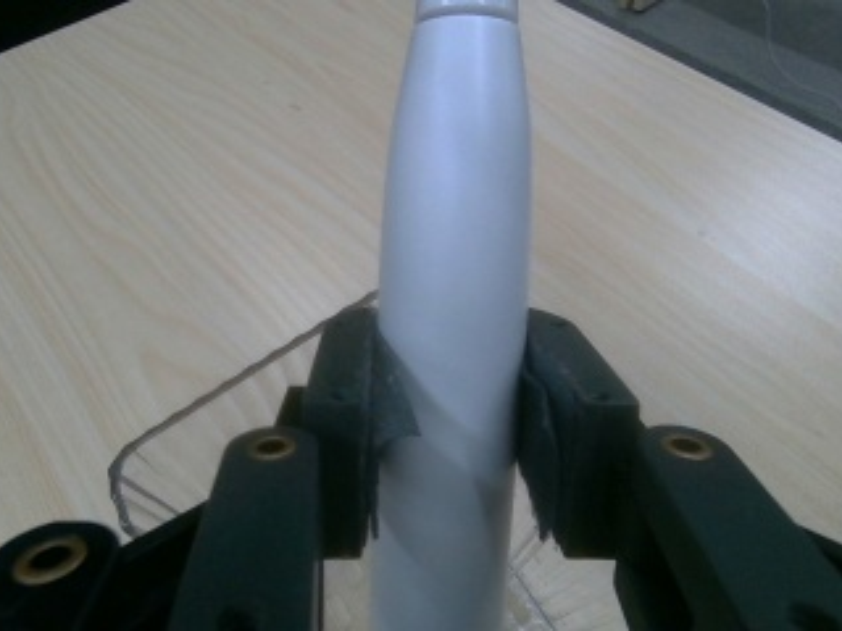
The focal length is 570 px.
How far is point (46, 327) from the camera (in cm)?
26.2
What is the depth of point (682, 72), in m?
0.355
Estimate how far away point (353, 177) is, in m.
0.310
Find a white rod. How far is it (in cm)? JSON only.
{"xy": [459, 159], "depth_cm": 8.6}
